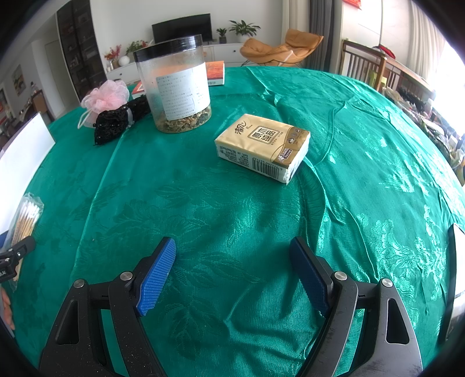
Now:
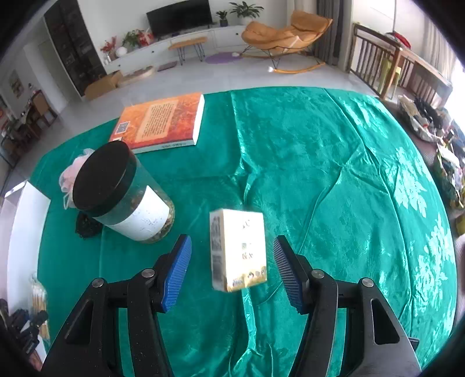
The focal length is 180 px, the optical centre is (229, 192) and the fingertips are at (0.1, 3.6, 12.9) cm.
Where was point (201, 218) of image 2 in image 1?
[239, 113]
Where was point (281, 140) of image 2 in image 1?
[293, 86]
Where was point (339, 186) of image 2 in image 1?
[346, 109]
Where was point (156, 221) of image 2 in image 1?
[202, 97]
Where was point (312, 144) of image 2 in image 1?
[318, 91]
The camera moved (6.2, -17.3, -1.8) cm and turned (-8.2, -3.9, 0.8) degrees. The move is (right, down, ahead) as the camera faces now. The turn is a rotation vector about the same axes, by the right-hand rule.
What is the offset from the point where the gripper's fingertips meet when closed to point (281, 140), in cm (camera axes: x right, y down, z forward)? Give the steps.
Match in image 1: (293, 86)
Lens distortion: too large to triangulate
Depth ~ 27.9 cm
Right of the camera ~ 8.4 cm
Down from the camera ~ -8.5 cm
From the fingertips = (right, down, depth) - fingertips = (8.4, -8.5, 27.9) - (0.1, 3.6, 12.9) = (8.3, -12.1, 15.0) cm
Is that point where the fingertips would close? no
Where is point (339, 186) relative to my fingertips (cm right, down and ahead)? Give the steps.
Match in image 1: (346, 109)
Lens distortion: too large to triangulate
Depth ~ 22.5 cm
Right of the camera ~ 15.7 cm
Down from the camera ~ -0.9 cm
From the fingertips = (right, down, depth) - fingertips = (15.7, -0.9, 22.5) - (0.1, 3.6, 12.9) = (15.6, -4.5, 9.6) cm
Is that point where the fingertips would close? no
